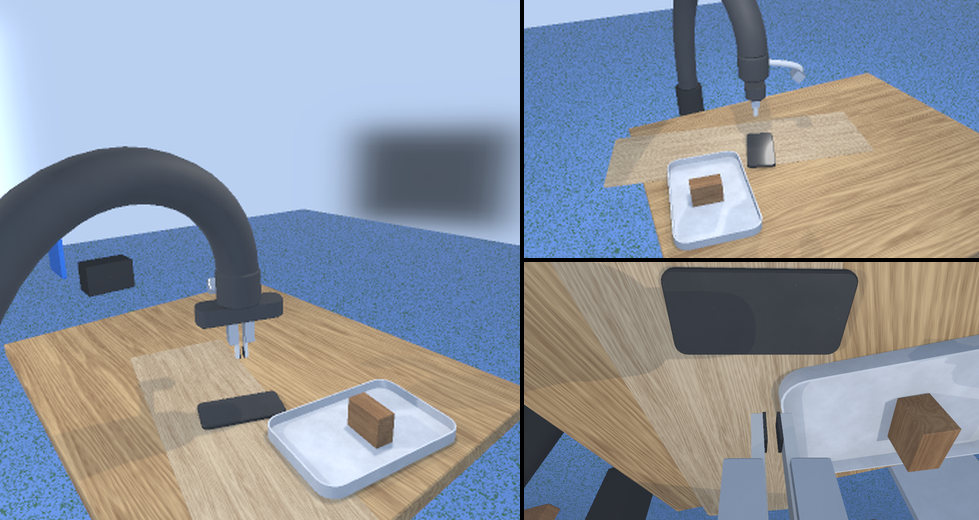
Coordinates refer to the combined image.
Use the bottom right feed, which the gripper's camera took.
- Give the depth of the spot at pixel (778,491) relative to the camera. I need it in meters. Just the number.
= 0.403
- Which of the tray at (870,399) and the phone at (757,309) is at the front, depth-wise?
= phone
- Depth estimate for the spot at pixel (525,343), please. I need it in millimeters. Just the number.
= 211
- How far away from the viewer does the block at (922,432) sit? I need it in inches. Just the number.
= 8.9
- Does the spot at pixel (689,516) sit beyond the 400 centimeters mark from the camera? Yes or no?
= No
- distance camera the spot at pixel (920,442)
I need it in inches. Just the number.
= 9.1
